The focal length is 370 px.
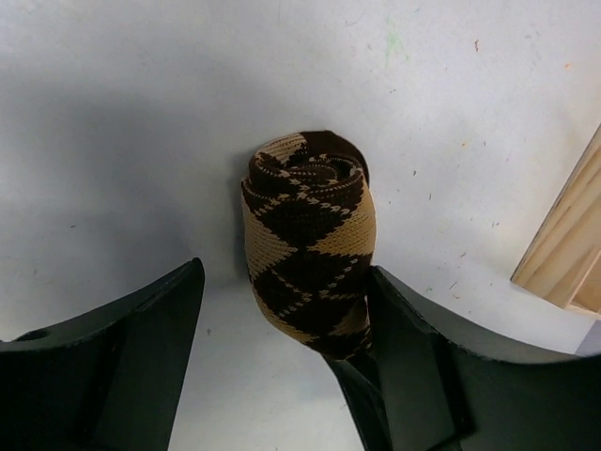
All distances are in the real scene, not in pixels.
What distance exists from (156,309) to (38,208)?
0.06 meters

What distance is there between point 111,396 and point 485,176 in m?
0.26

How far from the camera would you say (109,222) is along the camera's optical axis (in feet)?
0.44

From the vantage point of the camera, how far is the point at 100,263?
0.14 m

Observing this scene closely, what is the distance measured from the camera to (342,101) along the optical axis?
16.8 centimetres

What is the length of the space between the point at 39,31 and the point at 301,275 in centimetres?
10.8

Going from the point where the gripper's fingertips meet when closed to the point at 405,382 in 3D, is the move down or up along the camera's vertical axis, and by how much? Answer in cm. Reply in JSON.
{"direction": "down", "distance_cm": 2.3}

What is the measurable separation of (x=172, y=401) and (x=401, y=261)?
0.17 metres

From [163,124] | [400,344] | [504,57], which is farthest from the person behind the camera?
[504,57]

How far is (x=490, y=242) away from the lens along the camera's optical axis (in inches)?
11.68

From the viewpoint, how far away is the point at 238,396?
8.24 inches

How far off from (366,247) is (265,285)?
0.04 m

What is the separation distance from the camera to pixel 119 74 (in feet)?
0.39

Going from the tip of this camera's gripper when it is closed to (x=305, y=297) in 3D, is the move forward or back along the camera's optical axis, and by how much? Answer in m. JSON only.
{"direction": "back", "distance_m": 0.019}

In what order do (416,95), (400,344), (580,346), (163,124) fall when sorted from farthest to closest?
(580,346) > (416,95) > (163,124) > (400,344)

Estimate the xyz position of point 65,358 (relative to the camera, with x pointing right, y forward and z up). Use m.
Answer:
(-0.041, 0.063, -0.023)

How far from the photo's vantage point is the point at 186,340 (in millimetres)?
129

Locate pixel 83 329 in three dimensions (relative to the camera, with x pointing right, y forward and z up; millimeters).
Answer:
(-47, 80, -22)

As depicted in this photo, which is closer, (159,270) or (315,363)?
(159,270)

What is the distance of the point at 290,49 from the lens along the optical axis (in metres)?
0.15

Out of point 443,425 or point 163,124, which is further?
point 163,124

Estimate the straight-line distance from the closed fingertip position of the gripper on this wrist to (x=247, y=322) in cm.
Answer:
5.6

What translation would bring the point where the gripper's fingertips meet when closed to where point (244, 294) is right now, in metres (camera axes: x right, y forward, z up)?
(-0.021, 0.033, -0.015)

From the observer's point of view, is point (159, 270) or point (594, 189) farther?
point (594, 189)

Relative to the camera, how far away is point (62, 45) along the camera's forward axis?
0.355ft

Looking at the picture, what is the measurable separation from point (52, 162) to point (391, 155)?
154 mm

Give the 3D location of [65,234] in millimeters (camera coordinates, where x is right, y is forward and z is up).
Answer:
(-83, 129, -2)
